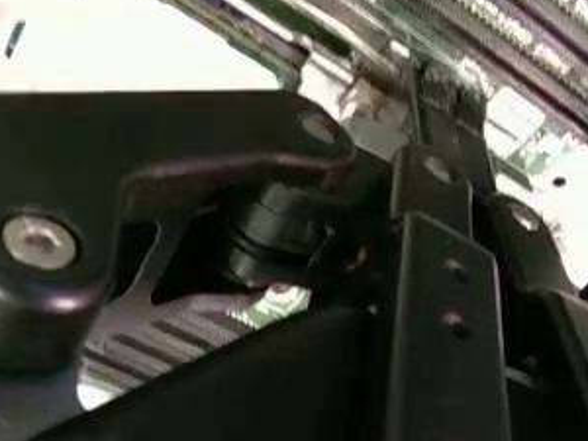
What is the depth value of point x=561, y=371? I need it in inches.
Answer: 3.7 inches
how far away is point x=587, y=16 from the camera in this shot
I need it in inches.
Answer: 5.5 inches
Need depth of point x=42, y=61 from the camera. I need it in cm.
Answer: 14.8 centimeters
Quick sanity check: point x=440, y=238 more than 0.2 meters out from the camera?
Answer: no
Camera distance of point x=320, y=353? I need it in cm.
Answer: 8.6 centimeters
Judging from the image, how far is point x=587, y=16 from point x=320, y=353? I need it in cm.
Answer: 8.9 centimeters
